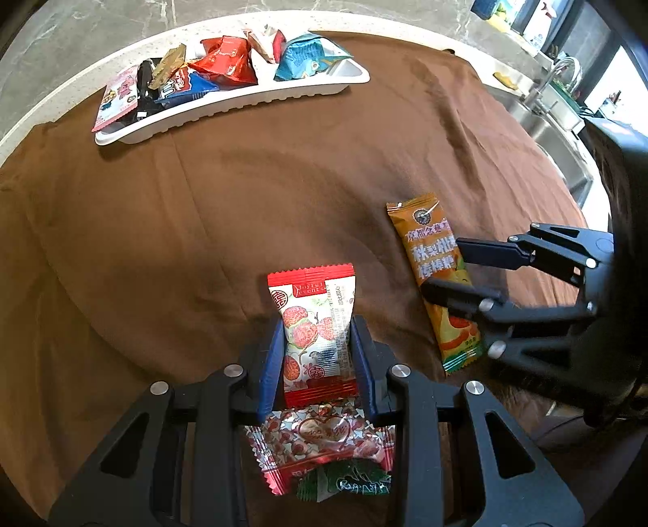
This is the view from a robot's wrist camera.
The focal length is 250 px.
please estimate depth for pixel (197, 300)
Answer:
137 millimeters
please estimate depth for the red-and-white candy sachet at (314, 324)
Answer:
114 millimeters
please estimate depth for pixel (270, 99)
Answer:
212 millimeters
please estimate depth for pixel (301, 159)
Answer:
188 millimeters
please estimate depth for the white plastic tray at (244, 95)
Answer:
181 millimeters
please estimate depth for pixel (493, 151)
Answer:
260 millimeters
